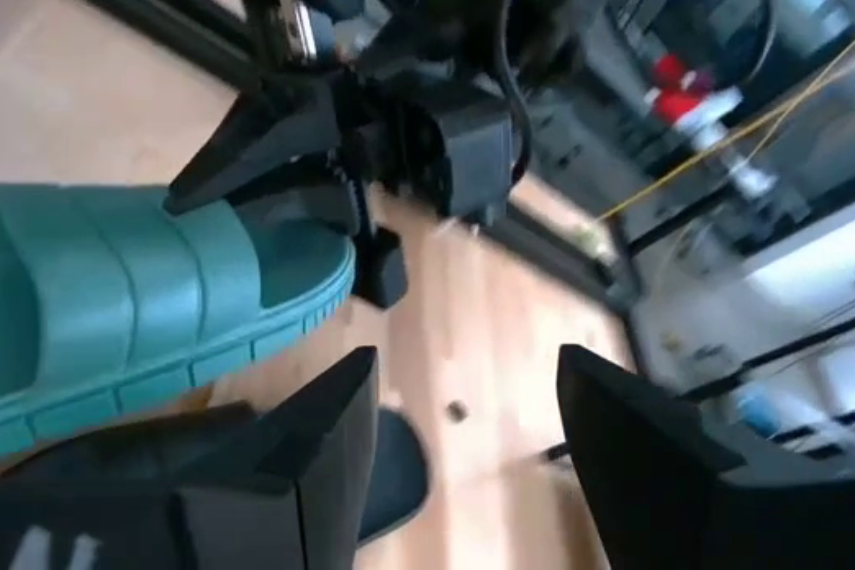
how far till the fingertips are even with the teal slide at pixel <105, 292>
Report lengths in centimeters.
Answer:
approx. 4.6 centimeters
